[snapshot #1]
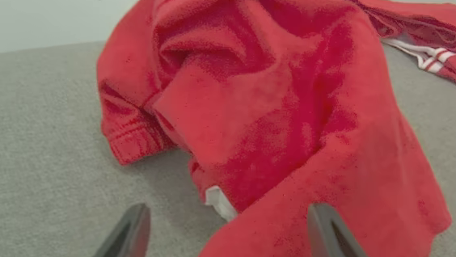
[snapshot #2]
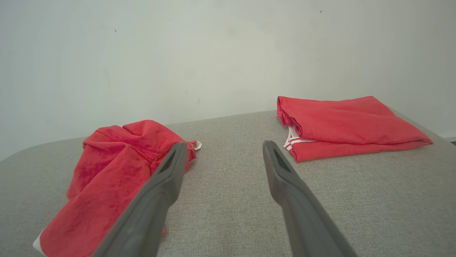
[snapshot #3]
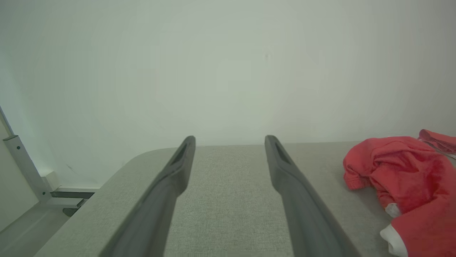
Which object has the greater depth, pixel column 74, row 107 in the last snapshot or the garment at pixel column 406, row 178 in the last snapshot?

Pixel column 74, row 107 in the last snapshot.

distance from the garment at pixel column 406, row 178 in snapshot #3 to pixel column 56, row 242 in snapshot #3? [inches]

20.8 in.

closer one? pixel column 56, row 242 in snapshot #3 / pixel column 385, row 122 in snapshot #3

Pixel column 56, row 242 in snapshot #3.

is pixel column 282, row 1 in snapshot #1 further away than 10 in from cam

No.

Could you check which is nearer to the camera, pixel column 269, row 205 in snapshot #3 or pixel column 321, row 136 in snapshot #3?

Pixel column 269, row 205 in snapshot #3.

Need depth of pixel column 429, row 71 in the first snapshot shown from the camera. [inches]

15.1 in.

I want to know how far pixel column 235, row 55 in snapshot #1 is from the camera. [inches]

6.4 in.

